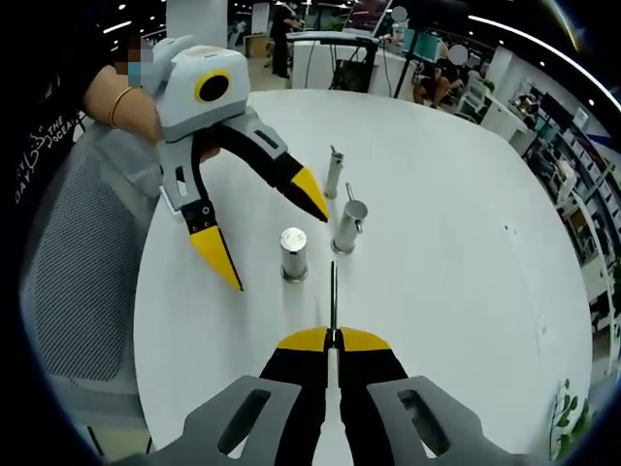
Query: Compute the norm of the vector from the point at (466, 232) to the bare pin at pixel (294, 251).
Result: 260 millimetres
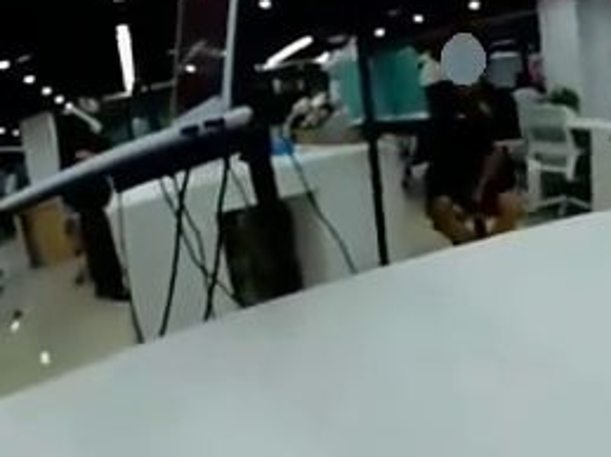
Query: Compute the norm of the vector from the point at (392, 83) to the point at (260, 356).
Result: 1468 millimetres
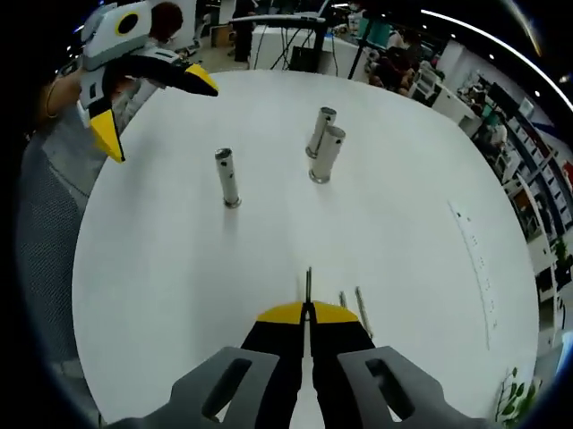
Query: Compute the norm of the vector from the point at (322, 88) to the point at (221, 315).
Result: 465 millimetres
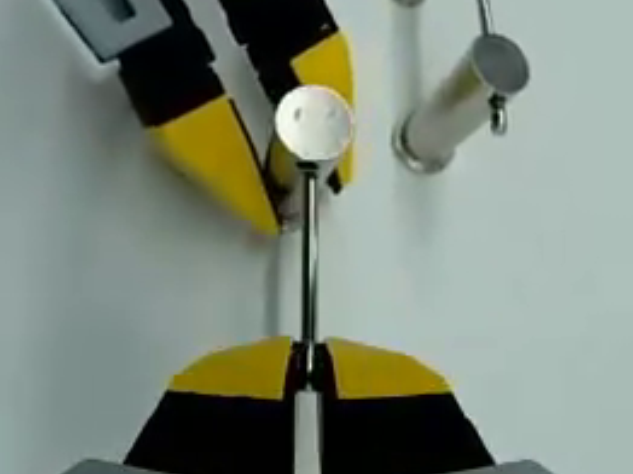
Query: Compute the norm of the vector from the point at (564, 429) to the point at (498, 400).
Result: 36 millimetres
